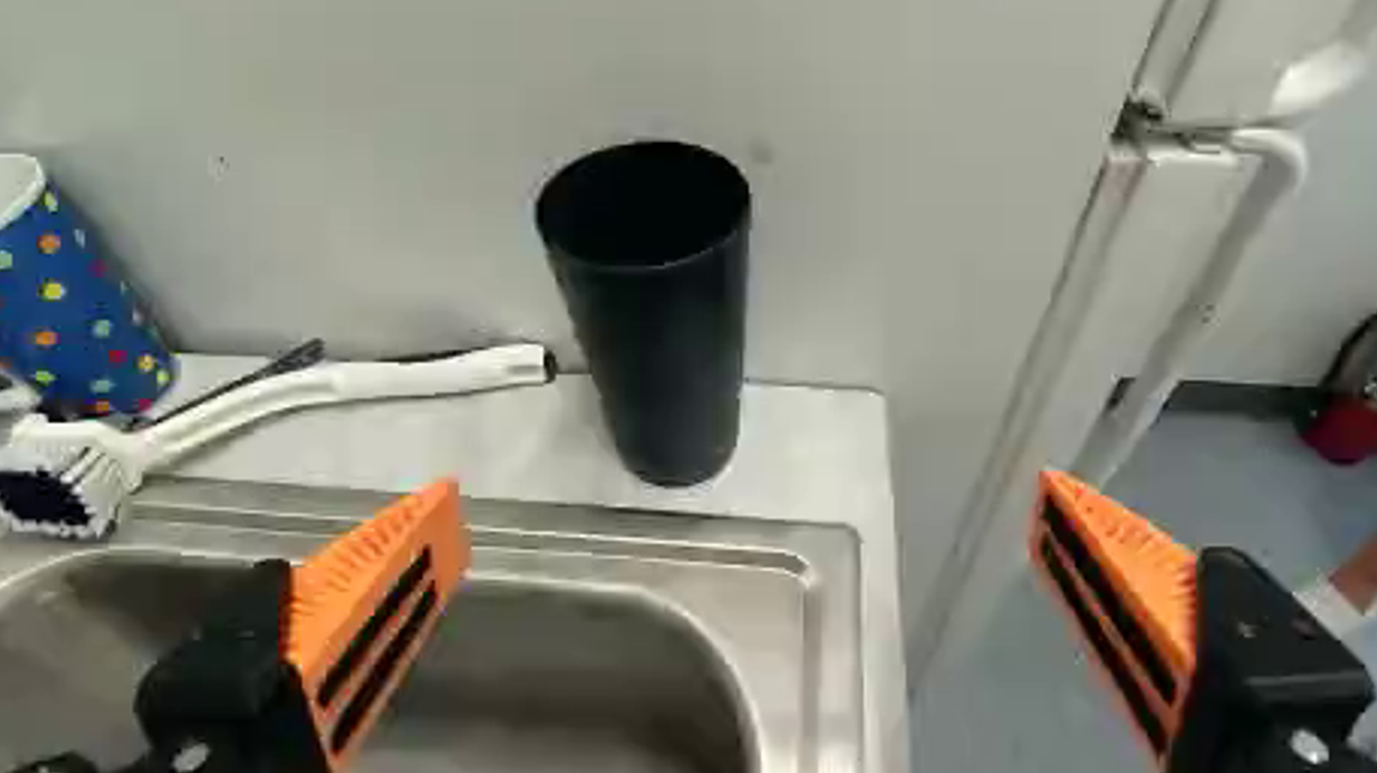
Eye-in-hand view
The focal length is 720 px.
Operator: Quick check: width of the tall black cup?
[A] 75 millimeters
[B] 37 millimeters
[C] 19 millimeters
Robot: [A]
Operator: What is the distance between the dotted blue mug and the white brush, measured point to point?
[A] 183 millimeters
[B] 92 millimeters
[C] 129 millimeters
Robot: [C]
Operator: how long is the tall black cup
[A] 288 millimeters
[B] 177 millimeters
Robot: [B]
